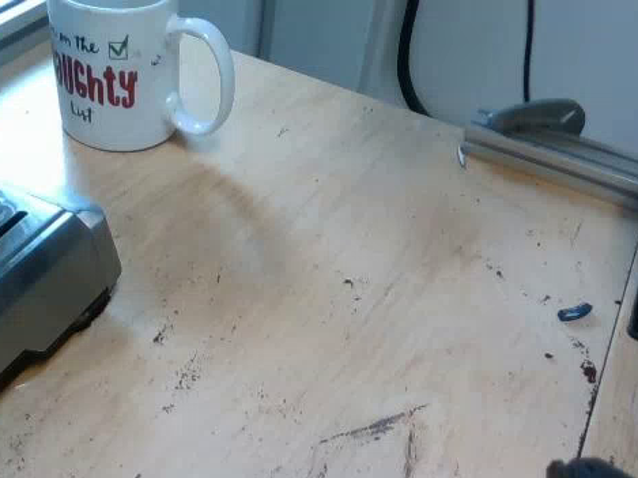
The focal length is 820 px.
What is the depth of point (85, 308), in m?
0.417
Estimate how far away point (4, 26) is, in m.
0.595
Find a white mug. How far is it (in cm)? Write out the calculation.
Location: (113, 46)
Edge pixels: (56, 75), (234, 75)
Size in the image = 234 − 56 = 178 px
True size ≈ 11.3 cm
Distance = focal length × true size ÷ size in the image = 820 × 11.3 ÷ 178 = 52.1 cm
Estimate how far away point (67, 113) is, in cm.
54.2
